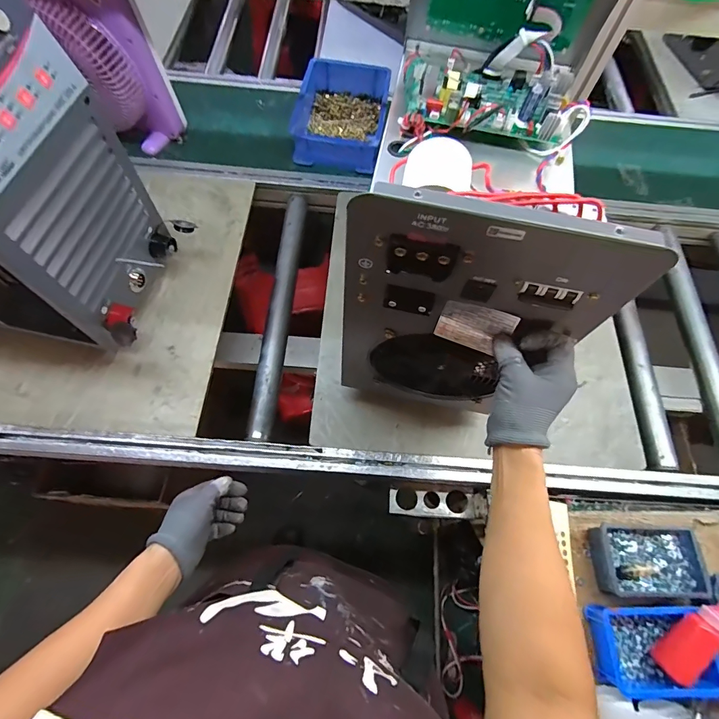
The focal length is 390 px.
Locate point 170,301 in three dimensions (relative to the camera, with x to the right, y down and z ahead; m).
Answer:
(-0.373, -0.114, 0.778)

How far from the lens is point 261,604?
0.934 feet

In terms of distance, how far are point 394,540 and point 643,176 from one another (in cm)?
126.6

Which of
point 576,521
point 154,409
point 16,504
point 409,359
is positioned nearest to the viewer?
point 409,359

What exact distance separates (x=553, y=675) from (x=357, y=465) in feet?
1.334

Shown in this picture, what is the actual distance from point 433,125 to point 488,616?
0.573m

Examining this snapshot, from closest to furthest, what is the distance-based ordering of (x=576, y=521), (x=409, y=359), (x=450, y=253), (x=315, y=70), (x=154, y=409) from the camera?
(x=450, y=253) < (x=409, y=359) < (x=576, y=521) < (x=154, y=409) < (x=315, y=70)

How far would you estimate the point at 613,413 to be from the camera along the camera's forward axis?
2.438 feet

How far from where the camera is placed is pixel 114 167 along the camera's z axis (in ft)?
1.946

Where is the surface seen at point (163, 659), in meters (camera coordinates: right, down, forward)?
(-0.109, 0.166, 0.218)

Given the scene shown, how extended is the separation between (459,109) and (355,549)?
4.180 feet

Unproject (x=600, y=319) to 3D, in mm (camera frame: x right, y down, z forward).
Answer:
(231, -39, 377)

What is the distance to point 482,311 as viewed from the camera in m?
0.399

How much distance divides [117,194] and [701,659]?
1.040 metres

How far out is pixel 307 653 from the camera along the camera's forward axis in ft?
0.778

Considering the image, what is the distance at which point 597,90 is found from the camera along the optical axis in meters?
1.223

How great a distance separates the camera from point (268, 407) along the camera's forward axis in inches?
28.66

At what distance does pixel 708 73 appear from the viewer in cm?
114.4

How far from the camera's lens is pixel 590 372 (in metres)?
0.791

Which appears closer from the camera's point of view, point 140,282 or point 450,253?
point 450,253

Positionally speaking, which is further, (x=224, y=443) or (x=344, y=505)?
(x=344, y=505)

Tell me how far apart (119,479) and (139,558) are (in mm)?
770

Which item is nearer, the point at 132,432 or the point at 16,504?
the point at 132,432
